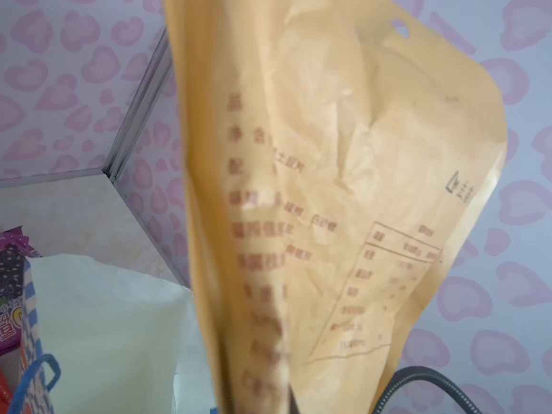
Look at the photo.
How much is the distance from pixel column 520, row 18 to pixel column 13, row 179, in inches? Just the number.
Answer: 33.5
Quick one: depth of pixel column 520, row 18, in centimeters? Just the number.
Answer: 39.9
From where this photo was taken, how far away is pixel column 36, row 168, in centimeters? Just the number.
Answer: 63.4
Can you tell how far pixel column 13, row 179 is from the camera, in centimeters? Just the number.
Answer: 60.4
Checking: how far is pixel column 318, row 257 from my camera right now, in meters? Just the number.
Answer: 0.108
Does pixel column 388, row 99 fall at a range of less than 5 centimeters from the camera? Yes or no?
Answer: no
